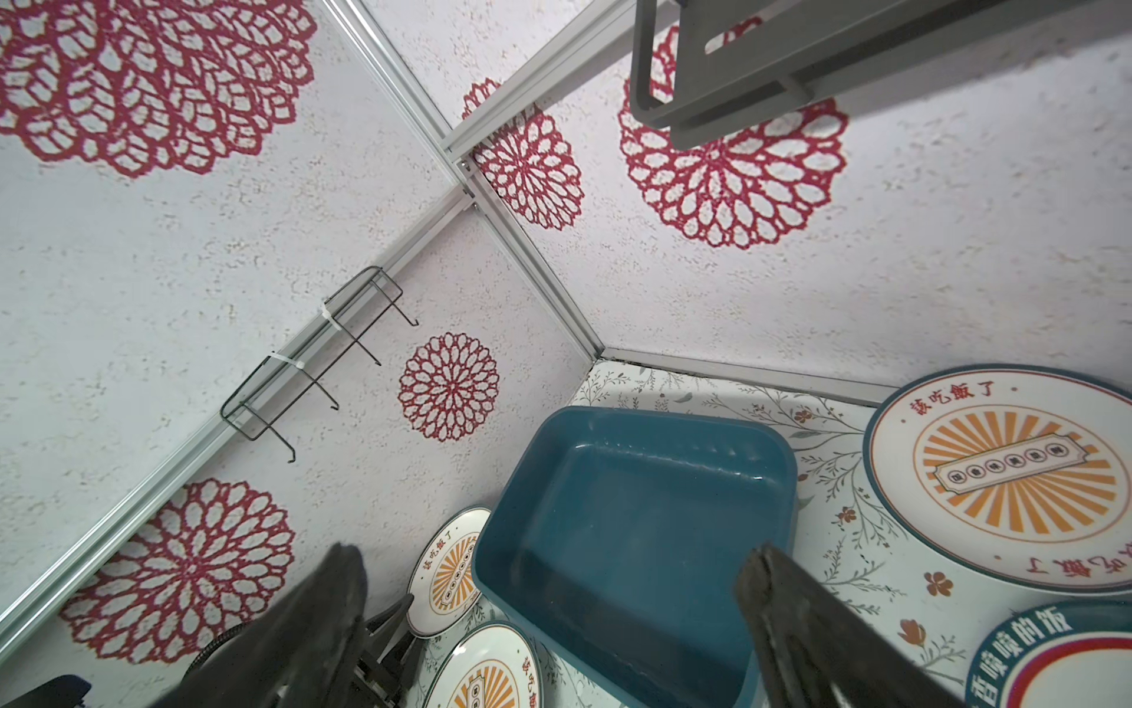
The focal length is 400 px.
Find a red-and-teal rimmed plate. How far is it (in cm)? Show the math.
Location: (996, 446)
Endpoints: (997, 364), (997, 578)
Apparent span = 578 - 364 = 214 px
Actual span ≈ 17.5 cm
Distance from the camera = focal length * actual span / apparent span = 400 * 17.5 / 214 = 32.7 cm
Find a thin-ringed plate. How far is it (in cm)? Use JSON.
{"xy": [442, 586], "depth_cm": 59.7}
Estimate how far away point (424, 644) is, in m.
0.550
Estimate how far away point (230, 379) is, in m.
0.489
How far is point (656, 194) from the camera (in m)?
0.450
